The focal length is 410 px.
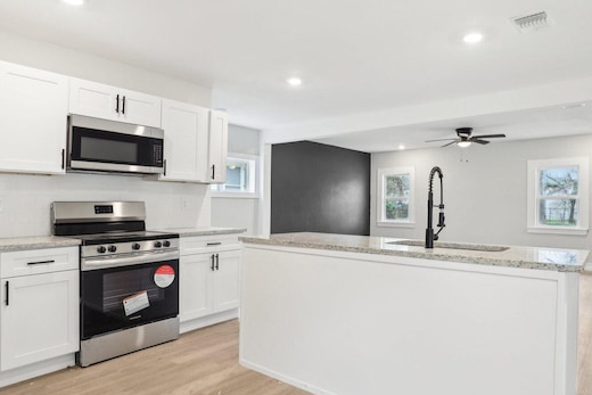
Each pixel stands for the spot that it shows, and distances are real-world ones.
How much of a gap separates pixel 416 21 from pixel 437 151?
19.1 ft

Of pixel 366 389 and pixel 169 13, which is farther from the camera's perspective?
pixel 169 13

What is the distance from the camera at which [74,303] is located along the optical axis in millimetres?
2906

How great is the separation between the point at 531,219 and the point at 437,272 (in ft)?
20.5

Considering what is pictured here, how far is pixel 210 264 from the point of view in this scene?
3.79m

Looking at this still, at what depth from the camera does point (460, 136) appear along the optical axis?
20.1 ft

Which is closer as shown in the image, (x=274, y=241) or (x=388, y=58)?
(x=274, y=241)

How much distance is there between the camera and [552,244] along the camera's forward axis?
6.92 metres

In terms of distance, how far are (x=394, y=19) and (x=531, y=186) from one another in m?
5.67

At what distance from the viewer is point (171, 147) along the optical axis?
382cm

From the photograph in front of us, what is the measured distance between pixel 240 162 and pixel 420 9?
444 centimetres

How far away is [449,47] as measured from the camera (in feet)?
10.6

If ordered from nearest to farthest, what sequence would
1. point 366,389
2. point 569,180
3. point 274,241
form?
point 366,389 < point 274,241 < point 569,180

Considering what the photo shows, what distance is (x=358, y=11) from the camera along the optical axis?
270cm

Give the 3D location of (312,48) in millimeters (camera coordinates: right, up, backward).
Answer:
(140, 1221, -3361)

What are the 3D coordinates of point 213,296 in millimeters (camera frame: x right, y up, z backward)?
(-762, -922, -3826)

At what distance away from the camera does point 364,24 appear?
2890 millimetres

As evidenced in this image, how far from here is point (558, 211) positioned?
272 inches

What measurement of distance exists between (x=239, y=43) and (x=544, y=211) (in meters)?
6.32

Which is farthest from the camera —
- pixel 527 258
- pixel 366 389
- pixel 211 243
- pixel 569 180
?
pixel 569 180

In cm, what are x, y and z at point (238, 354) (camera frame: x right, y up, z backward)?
(-43, -119, -310)

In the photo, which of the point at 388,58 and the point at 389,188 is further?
the point at 389,188

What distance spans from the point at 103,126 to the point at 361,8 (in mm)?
2160
